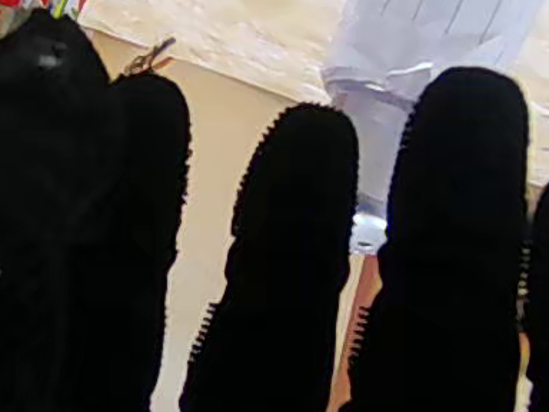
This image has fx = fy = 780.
pixel (528, 82) distance from lens: 30.1 centimeters
closest between pixel (456, 133) and pixel (218, 120): pixel (456, 133)
larger camera distance pixel (245, 0) or pixel (473, 253): pixel (245, 0)
camera range to pixel (485, 195): 12.2 centimeters
Distance (pixel (473, 253), pixel (485, 195)): 0.9 centimeters
Euclidean distance pixel (456, 133) to pixel (528, 82): 19.1 centimeters
